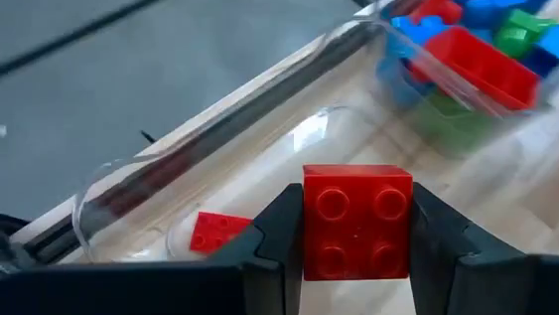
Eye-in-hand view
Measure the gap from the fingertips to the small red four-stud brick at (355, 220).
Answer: Distance is 2.1 centimeters.
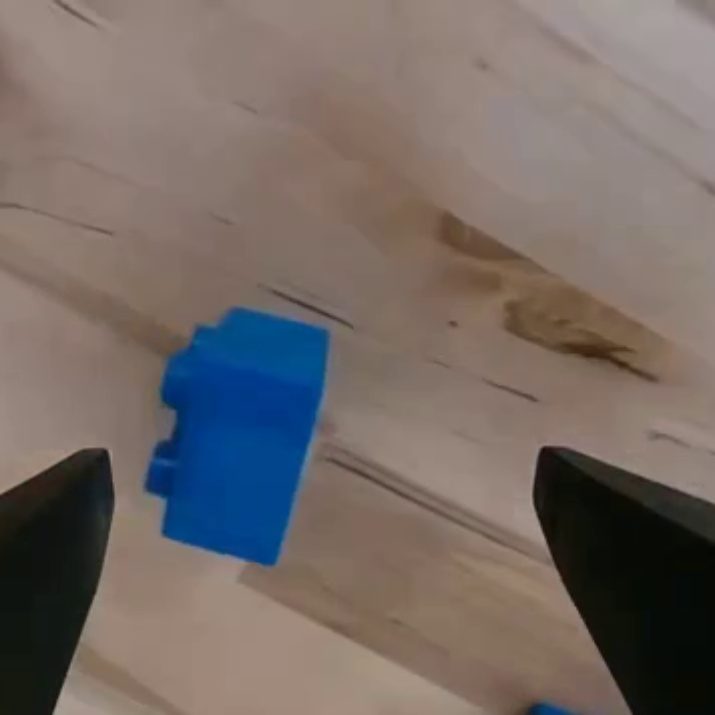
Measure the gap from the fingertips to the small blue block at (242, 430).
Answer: Distance is 1.8 centimeters.
